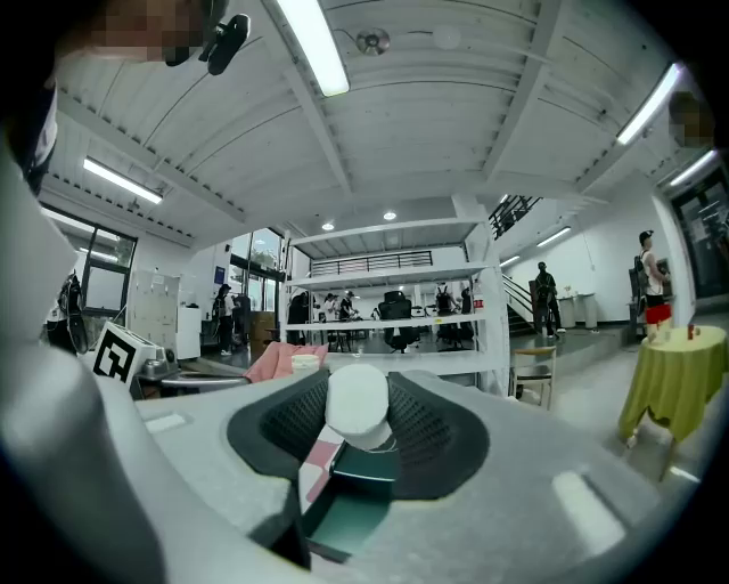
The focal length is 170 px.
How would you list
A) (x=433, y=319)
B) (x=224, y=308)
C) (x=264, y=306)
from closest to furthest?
1. (x=433, y=319)
2. (x=224, y=308)
3. (x=264, y=306)

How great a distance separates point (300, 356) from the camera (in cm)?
51.8

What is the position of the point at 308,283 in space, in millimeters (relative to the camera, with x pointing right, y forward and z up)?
(-499, 1582, 44)

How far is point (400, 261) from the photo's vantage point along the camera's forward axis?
667.9 cm

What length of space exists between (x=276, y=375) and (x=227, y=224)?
2857 millimetres

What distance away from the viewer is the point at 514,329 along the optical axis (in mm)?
3591

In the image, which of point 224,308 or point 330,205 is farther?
point 224,308

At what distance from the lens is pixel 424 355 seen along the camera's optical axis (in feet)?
5.583

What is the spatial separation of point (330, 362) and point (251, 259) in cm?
509.5

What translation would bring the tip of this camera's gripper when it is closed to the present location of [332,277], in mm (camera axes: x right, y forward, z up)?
(-256, 1431, 146)

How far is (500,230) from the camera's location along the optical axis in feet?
13.841

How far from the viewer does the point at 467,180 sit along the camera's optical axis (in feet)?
6.127

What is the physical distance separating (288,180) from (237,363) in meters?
3.243

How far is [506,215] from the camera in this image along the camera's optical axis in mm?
3685

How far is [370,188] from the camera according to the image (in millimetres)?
2164

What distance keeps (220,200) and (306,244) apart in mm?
1816

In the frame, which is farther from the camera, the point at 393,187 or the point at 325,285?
the point at 393,187

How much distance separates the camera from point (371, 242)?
5.902 ft

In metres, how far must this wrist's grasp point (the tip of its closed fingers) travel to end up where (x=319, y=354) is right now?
1.301

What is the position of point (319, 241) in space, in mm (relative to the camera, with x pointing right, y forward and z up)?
(-415, 1661, 467)

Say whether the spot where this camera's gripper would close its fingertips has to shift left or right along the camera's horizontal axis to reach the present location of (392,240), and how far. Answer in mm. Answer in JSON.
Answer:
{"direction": "right", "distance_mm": 334}

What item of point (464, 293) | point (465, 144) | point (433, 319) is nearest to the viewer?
point (433, 319)

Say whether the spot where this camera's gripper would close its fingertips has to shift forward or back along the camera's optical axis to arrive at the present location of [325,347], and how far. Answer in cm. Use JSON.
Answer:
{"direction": "forward", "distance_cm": 121.2}

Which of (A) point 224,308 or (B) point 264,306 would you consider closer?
(A) point 224,308

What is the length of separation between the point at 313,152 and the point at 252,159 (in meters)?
0.742

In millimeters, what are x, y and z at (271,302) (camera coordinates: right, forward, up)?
(-3314, 5960, -547)

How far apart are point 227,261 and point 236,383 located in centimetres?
529.7
